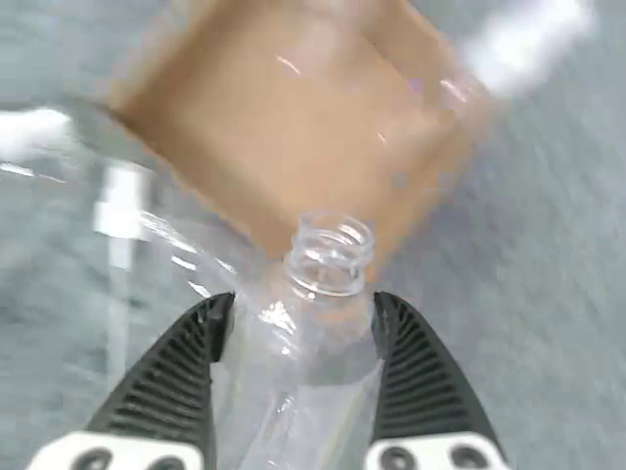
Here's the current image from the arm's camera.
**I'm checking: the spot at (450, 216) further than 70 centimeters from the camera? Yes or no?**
no

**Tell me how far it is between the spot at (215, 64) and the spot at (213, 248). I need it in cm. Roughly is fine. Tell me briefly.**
About 12 centimeters.

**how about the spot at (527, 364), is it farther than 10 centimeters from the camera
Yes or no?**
yes

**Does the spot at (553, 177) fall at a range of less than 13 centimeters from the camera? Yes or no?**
no

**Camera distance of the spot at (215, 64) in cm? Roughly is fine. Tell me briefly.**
The spot at (215, 64) sits about 28 centimeters away.

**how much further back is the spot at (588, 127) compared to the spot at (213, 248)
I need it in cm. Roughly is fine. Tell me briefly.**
The gap is 6 centimeters.

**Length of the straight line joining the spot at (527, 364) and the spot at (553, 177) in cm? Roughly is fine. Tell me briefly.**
Around 13 centimeters, point to point.

